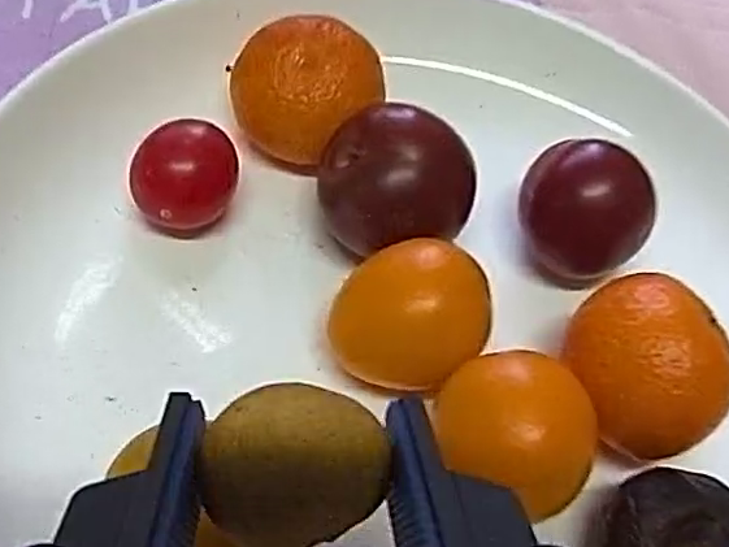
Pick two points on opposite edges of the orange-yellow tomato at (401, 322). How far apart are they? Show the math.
Real size ≈ 3.9 cm
Edge pixels: (344, 368), (477, 263)
Apparent size = √((477 − 344)² + (368 − 263)²) = 169 px
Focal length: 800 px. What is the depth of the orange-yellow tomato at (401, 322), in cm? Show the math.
Depth = focal length × real size / apparent size = 800 × 3.9 / 169 = 18.5 cm
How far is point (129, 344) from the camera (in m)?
0.195
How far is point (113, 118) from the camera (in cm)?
22.5
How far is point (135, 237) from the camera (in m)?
0.214
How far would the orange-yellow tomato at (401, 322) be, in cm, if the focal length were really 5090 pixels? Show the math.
Depth = focal length × real size / apparent size = 5090 × 3.9 / 169 = 117.5 cm
